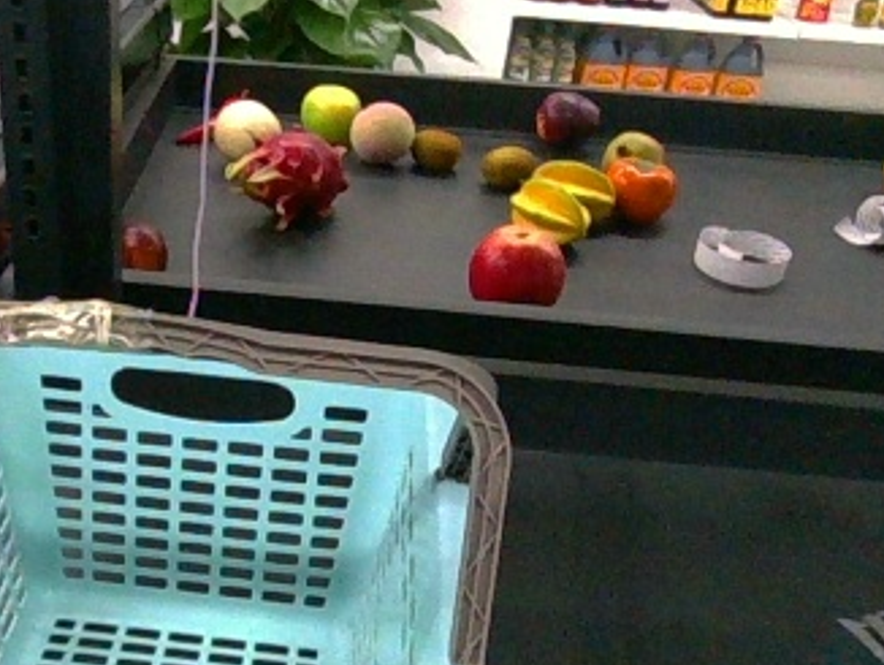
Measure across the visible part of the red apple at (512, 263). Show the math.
Real size: about 9.4 cm
Edges: (470, 260), (565, 268)
Apparent size = sqrt((565 - 470)^2 + (268 - 260)^2) = 95 px
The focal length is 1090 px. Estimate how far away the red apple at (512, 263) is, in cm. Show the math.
Distance = focal length * real size / apparent size = 1090 * 9.4 / 95 = 107.9 cm
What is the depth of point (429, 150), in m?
1.437
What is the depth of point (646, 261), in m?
1.253
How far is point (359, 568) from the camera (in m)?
0.684
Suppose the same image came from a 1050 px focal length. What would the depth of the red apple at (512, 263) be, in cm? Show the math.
Distance = focal length * real size / apparent size = 1050 * 9.4 / 95 = 103.9 cm
